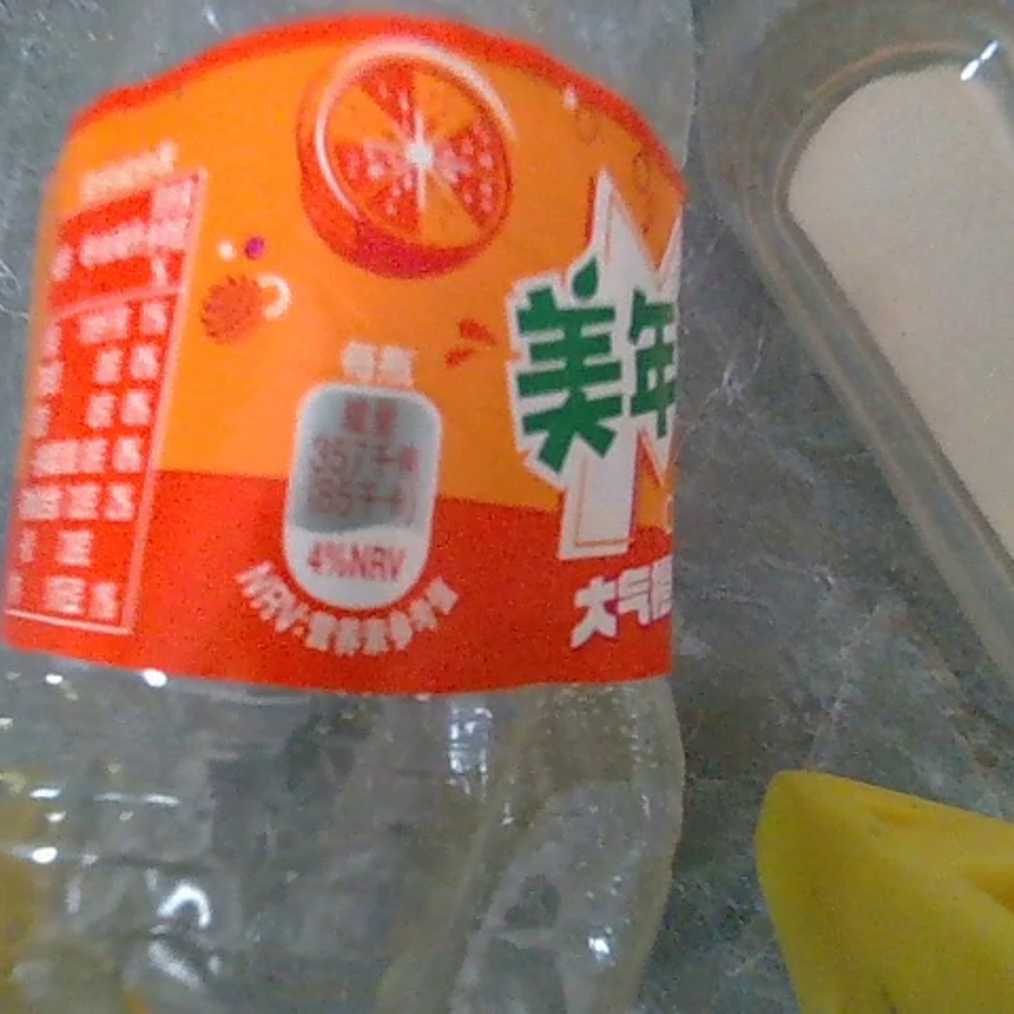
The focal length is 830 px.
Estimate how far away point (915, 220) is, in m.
0.108
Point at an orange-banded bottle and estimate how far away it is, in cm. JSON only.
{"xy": [315, 734], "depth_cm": 5.6}
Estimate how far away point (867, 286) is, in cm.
10.7
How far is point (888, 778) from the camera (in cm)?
10.8
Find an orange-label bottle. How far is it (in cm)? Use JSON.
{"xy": [347, 442], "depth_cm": 5.1}
